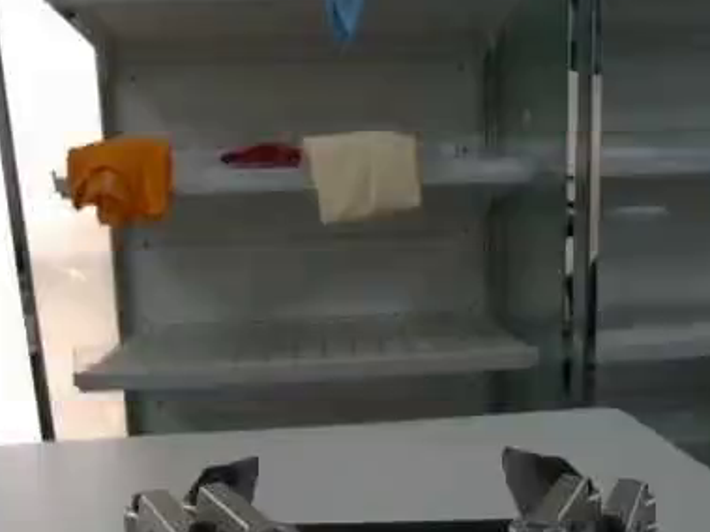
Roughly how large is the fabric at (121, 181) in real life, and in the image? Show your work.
Real size ≈ 18.8 cm
Edge pixels: (68, 181), (171, 181)
Apparent size = 171 - 68 = 103 px
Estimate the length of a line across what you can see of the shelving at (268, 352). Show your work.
Real size ≈ 87.9 cm
Edge pixels: (99, 360), (524, 342)
Apparent size = √((524 - 99)² + (360 - 342)²) = 425 px
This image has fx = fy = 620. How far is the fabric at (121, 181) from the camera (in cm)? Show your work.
Depth = focal length · real size / apparent size = 620 · 18.8 / 103 = 113.2 cm
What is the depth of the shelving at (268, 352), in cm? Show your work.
Depth = focal length · real size / apparent size = 620 · 87.9 / 425 = 128.2 cm
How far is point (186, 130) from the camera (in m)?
1.507
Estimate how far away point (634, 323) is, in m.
1.419
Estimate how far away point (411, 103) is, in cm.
151.6
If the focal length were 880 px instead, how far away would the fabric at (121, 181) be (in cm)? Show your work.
Depth = focal length · real size / apparent size = 880 · 18.8 / 103 = 160.6 cm
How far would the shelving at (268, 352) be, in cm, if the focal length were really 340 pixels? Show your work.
Depth = focal length · real size / apparent size = 340 · 87.9 / 425 = 70.3 cm
